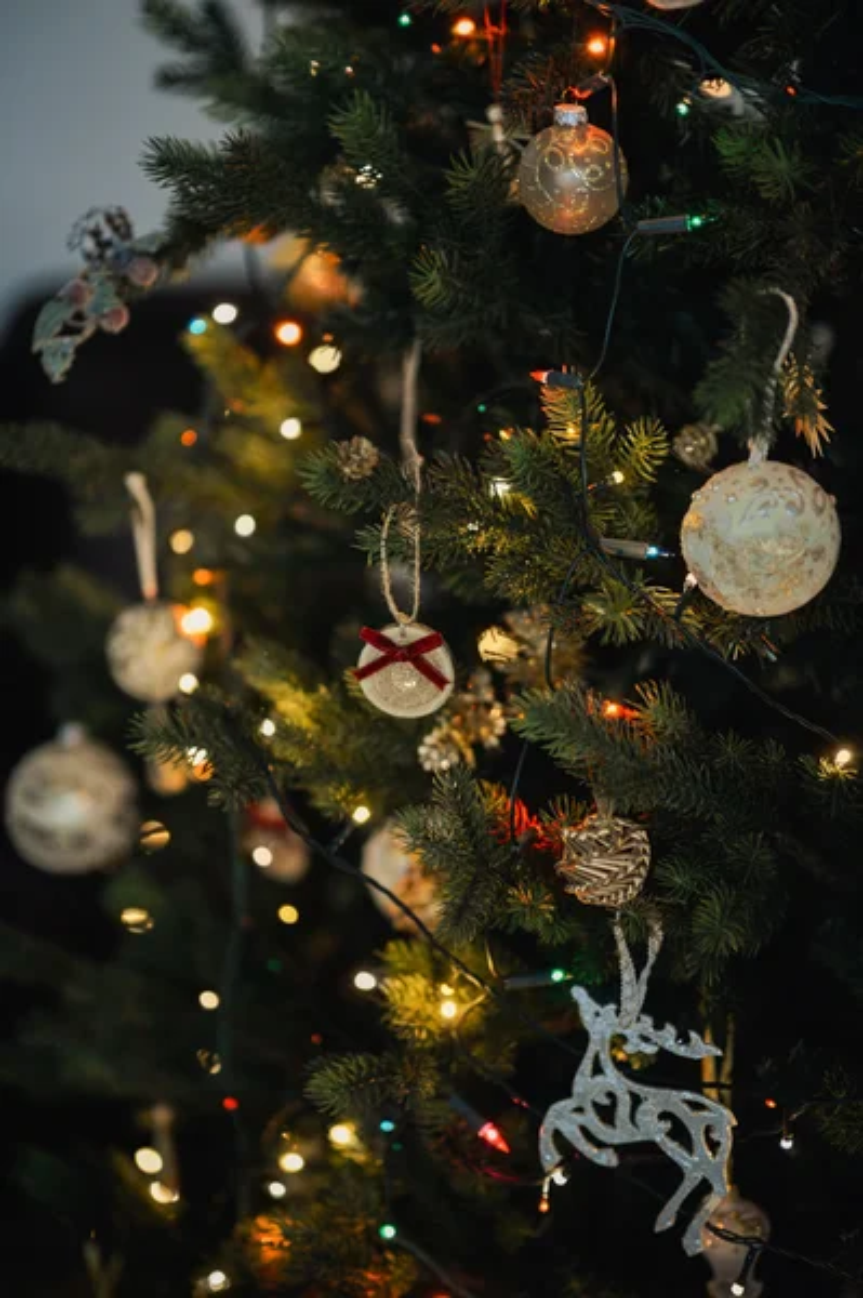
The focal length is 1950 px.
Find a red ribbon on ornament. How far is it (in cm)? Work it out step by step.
Position in the image: (403, 656)
Opposite edges: (360, 637), (444, 676)
Size in pixels = √((444 − 360)² + (676 − 637)²) = 93 px
Real size ≈ 5.1 cm
Distance from the camera = focal length × real size ÷ size in pixels = 1950 × 5.1 ÷ 93 = 106.9 cm
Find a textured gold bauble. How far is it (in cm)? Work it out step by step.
Position in the image: (762, 539)
Opposite edges: (682, 535), (838, 541)
Size in pixels = √((838 − 682)² + (541 − 535)²) = 156 px
Real size ≈ 7.5 cm
Distance from the camera = focal length × real size ÷ size in pixels = 1950 × 7.5 ÷ 156 = 93.8 cm
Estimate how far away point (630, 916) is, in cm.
103.5
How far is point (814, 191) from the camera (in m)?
0.967
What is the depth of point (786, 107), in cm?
100.6
